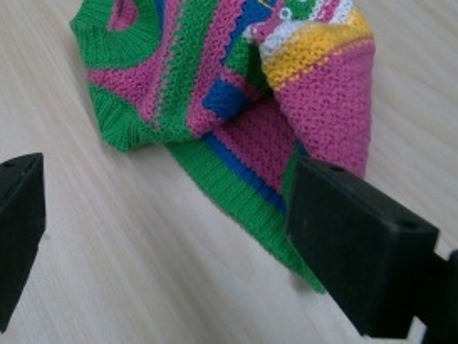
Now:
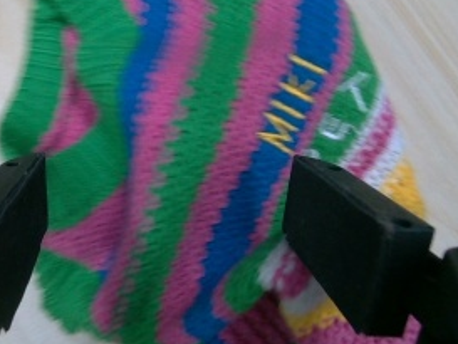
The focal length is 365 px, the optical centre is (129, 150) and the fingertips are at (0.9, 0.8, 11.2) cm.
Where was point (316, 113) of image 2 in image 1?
out of view
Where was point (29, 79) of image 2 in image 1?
[90, 2]
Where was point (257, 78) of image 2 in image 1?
out of view
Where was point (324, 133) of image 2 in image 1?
out of view
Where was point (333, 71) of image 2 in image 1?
out of view
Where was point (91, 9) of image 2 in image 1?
out of view
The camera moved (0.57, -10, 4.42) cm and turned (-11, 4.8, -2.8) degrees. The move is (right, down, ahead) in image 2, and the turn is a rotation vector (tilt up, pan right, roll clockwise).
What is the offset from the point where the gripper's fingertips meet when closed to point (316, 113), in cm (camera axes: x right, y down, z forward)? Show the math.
Same point in image 1: out of view, so can't triangulate
Estimated depth ≈ 12.1 cm
Right of the camera = (x − centre x) × depth ÷ focal length = (316 − 129) × 12.1 ÷ 365 = 6.2 cm
Down from the camera = (y − centre y) × depth ÷ focal length = (113 − 150) × 12.1 ÷ 365 = -1.2 cm
From the fingertips = (right, down, depth) − fingertips = (6.2, -1.2, 12.1) − (0.9, 0.8, 11.2) = (5.3, -2.0, 0.9) cm
Would the fingertips close on that exact spot? no
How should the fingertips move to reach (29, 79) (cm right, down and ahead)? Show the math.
Same point in image 1: (90, 2)
Lens distortion: small
Without the rotation = (90, 2) rotated by (11, -4.8, 2.8) degrees = (63, -93)
Shift in y = -93 − 79 = -172 px
Pixels from centre = -93 − 150 = -243 px
Depth = (focal length × move down − pixels from centre × move ahead) ÷ shift = (365 × (-10) − (-243) × 4.42) ÷ (-172) = (-3650 − (-1074.06)) ÷ (-172) = -2575.94 ÷ (-172) = 15.0 cm
Right of the camera = (x − centre x) × depth ÷ focal length = (29 − 129) × 15.0 ÷ 365 = -4.1 cm
Down from the camera = (y − centre y) × depth ÷ focal length = (79 − 150) × 15.0 ÷ 365 = -2.9 cm
From the fingertips = (right, down, depth) − fingertips = (-4.1, -2.9, 15.0) − (0.9, 0.8, 11.2) = (-5.0, -3.7, 3.8) cm
Would the fingertips close on that exact spot? no
